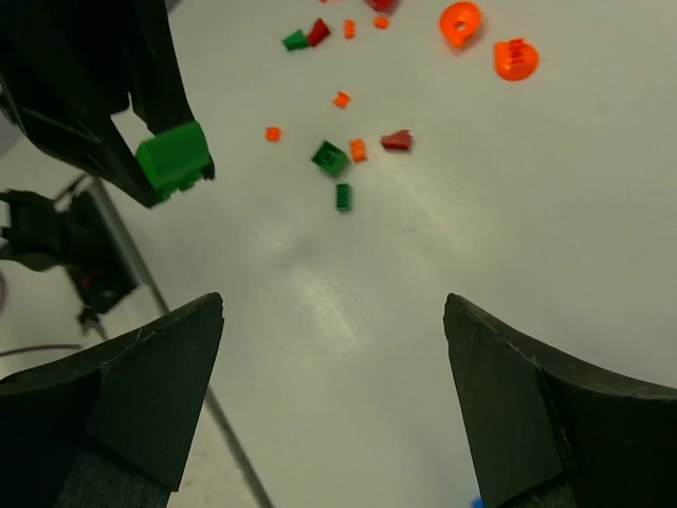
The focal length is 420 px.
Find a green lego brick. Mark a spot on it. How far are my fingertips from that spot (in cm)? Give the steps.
Where the fingertips would meet: at (331, 303), depth ~ 14.9 cm
Green lego brick: at (172, 158), depth ~ 20.8 cm
Ahead = object depth - fingertip depth = 20.8 - 14.9 = 5.9 cm
Right of the fingertips ~ -8.2 cm
Down from the fingertips ~ -6.6 cm
Straight-line distance = sqrt(ahead**2 + right**2 + down**2) = sqrt(5.9**2 + (-8.2)**2 + (-6.6)**2) = 12.1 cm
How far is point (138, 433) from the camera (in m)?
0.092
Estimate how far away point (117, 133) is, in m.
0.206
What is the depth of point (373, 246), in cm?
48.3
